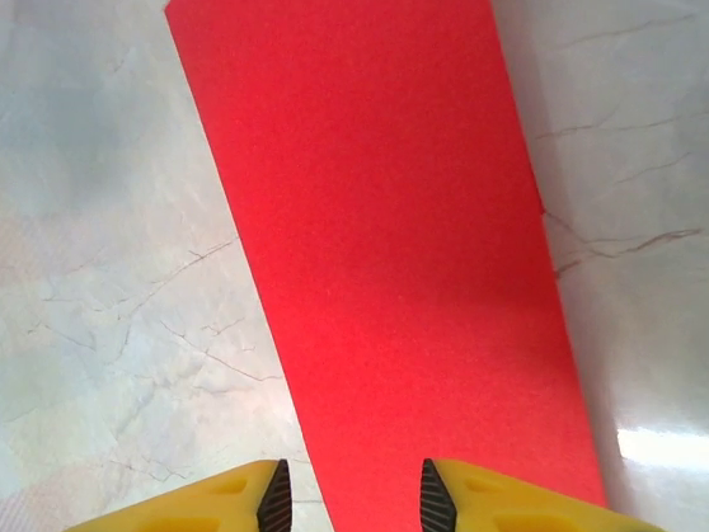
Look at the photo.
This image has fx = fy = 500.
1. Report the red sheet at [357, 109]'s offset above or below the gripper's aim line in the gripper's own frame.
2.3 inches up
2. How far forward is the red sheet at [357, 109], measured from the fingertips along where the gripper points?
2.9 inches
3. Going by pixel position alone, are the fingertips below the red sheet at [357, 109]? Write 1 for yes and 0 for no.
1
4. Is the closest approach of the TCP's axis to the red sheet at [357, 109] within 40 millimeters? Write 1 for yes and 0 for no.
0
